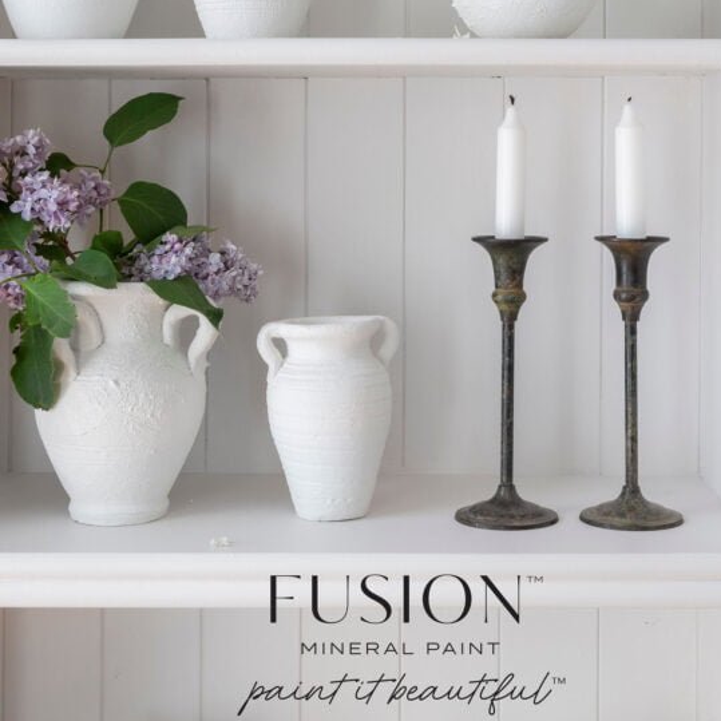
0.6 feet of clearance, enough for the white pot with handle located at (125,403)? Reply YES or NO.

YES

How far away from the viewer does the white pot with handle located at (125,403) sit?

I'd estimate 5.3 feet.

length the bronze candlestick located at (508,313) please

It comes to about 0.8 feet.

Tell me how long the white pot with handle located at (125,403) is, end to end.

I'd guess 0.6 feet.

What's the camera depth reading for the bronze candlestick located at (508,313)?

The bronze candlestick located at (508,313) sits about 5.4 feet away.

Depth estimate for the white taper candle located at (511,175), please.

Its depth is about 5.4 feet.

